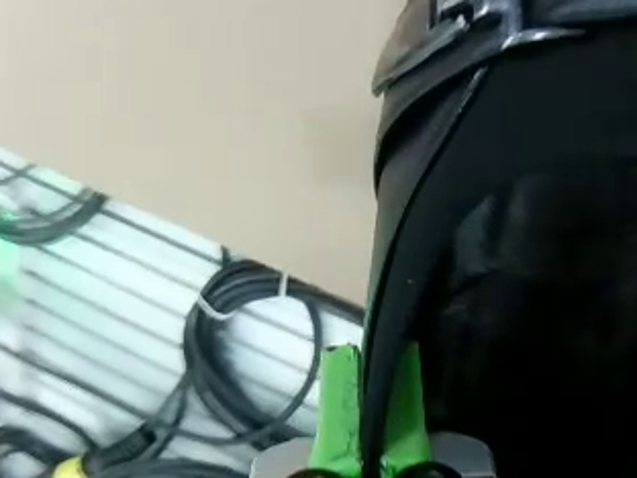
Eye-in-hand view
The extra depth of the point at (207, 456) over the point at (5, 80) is 269 mm.
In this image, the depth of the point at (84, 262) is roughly 544 mm.
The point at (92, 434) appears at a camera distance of 618 mm.
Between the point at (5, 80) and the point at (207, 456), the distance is 368 mm.
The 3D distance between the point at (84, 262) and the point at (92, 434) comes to 171 mm.
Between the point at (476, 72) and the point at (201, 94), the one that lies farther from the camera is the point at (201, 94).
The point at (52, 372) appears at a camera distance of 603 mm.
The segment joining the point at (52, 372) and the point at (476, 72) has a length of 587 mm.
